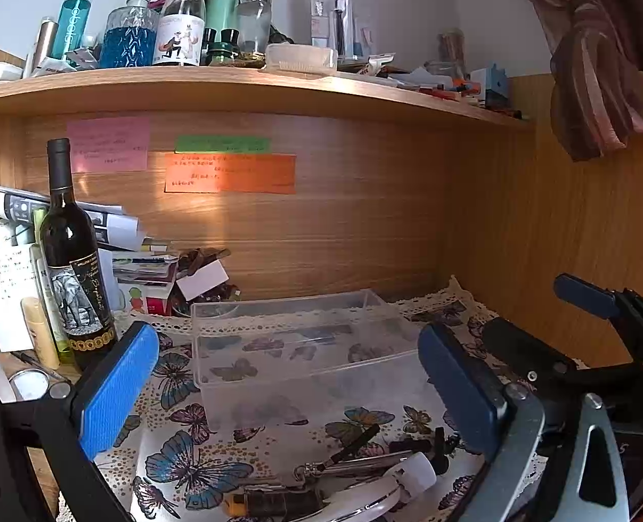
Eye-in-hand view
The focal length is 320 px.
[request] farther from camera: the small dark cylinder seen at x=274, y=502 or the wine bottle seen at x=77, y=273?
[reply] The wine bottle.
[request] From the camera's point of view, is the butterfly-print cloth seen at x=192, y=467 or pixel x=358, y=63 farther away?
[reply] Pixel x=358, y=63.
[request] distance from the wine bottle seen at x=77, y=273 to the butterfly-print cloth seen at x=192, y=467? A rough figure will do.
[reply] 9 inches.
[request] Compute the norm of the vector from pixel x=358, y=63 to the small dark cylinder seen at x=274, y=502. A rough figure will do.
[reply] 16 inches.
[request] Calculate the distance from pixel x=388, y=292 to pixel x=27, y=304. A rough figure will do.
[reply] 25 inches.
[request] Which is the far one, pixel x=514, y=85 or pixel x=360, y=417?
[reply] Pixel x=514, y=85.
[request] How far is pixel x=388, y=292 from me, looking through this camera? A rough figure will do.
[reply] 25 inches.
